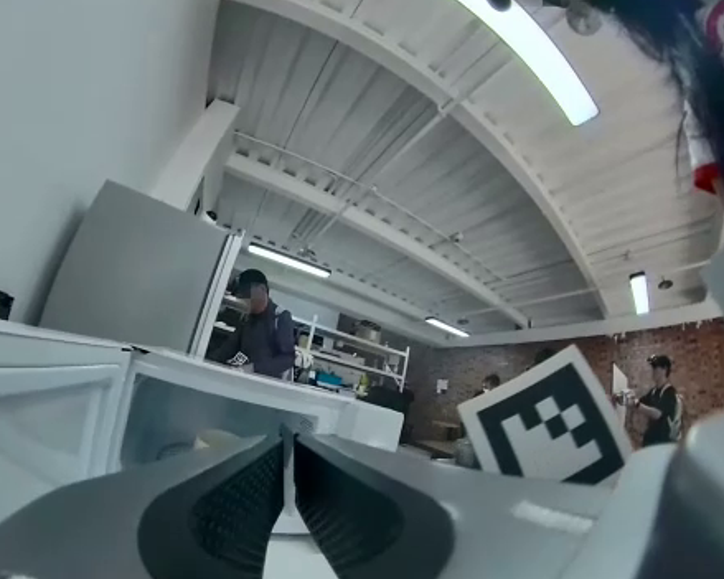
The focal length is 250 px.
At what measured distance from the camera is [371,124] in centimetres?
179.7

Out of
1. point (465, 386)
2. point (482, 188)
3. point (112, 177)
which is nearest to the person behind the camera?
point (112, 177)

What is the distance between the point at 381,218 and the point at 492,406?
283.2 cm

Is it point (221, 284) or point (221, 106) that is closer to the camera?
point (221, 284)

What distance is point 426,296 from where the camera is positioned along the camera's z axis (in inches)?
173.99

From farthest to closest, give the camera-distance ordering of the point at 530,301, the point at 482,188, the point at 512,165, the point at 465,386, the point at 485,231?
the point at 465,386 → the point at 530,301 → the point at 485,231 → the point at 482,188 → the point at 512,165

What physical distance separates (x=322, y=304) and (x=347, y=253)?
107.7 centimetres

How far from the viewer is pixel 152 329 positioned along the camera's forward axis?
568 millimetres

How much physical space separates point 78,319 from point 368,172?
7.600 feet

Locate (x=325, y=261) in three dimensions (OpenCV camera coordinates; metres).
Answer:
(-0.554, -0.445, 3.867)

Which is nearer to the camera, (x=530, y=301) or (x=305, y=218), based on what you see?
(x=305, y=218)

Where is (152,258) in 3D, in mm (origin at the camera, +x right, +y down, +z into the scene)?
(-640, -118, 601)

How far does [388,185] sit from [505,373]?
3530 mm

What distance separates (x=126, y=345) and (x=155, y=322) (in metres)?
0.524

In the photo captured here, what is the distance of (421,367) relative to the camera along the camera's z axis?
4818 mm

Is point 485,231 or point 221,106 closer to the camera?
point 221,106

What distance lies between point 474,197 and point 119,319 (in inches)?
106.07

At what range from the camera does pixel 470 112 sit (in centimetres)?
141.0

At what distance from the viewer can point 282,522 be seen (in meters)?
0.266

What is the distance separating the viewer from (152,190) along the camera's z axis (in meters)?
1.082

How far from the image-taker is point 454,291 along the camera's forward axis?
4071 millimetres

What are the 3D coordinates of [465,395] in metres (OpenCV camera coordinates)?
(1.853, 1.755, 4.084)

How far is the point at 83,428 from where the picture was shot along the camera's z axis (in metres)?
0.122
